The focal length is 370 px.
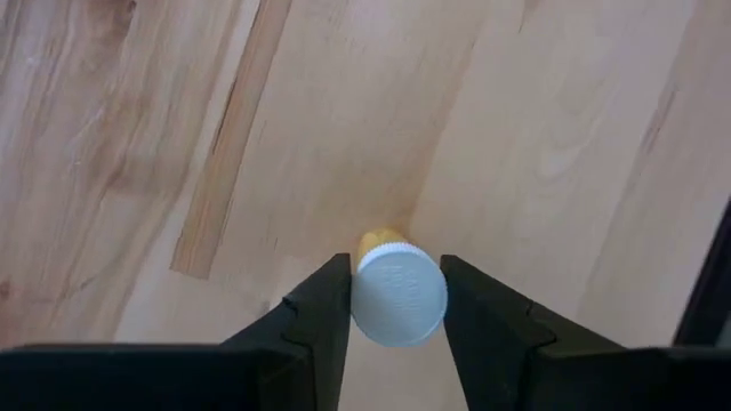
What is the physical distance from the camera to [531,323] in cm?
6.7

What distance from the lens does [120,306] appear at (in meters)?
0.152

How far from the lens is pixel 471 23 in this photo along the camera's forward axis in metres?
0.157

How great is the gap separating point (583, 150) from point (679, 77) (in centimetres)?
5.7

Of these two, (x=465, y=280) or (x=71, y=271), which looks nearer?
(x=465, y=280)

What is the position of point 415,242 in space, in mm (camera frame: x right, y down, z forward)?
(21, 15, 163)

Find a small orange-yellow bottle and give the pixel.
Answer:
[385,241]

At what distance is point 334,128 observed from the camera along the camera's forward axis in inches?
6.11

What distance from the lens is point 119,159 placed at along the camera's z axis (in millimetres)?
147

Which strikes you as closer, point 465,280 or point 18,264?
point 465,280

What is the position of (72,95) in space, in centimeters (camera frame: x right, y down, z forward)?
(-11.6, -4.4, 14.3)

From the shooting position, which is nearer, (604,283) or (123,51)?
(123,51)

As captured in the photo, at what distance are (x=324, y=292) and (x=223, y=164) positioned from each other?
96 millimetres

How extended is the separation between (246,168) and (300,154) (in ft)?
0.076

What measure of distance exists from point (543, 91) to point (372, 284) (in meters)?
0.126

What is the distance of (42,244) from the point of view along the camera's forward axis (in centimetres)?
14.6

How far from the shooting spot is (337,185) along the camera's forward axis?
0.157 m

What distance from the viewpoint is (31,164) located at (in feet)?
0.471
